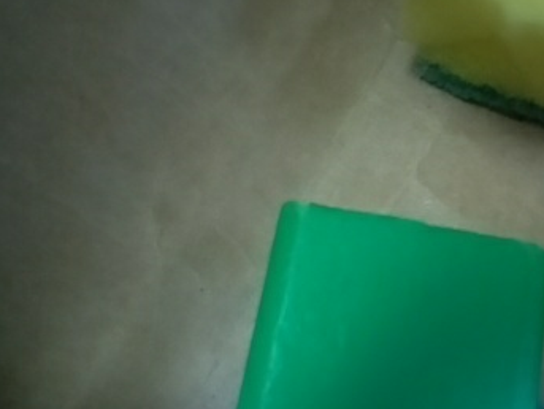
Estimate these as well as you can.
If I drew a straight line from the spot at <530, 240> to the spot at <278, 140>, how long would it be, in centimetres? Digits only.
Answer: 3.7
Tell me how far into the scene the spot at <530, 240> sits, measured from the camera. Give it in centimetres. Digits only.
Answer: 6.7
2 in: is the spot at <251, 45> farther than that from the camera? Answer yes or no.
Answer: Yes
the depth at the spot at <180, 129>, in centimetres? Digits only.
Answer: 7.3
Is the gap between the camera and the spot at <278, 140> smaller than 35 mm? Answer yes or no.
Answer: No
